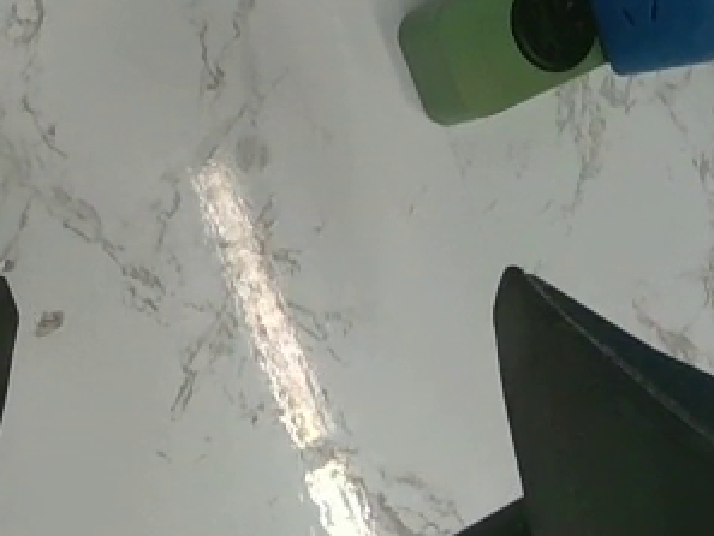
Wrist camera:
How much more distant than the spot at <585, 522> is the spot at <164, 234>, in cm? 21.5
How far away from the viewer does the spot at <164, 90> sit, in cm? 32.6
The spot at <215, 234> is how far from the camera, in cm? 33.7
how far between the spot at <215, 234> and the spot at <378, 505>
(Unit: cm) 12.3
What distance is there between the spot at <585, 522> and the spot at <164, 234>, in cm? 23.9
What's the 3D distance the spot at <441, 70> to the spot at <465, 15>, in cm? 2.2
How much distance separates the camera from the spot at <465, 15>, in cm? 34.1
Say the depth of the spot at <441, 70>. (Unit: cm) 34.5
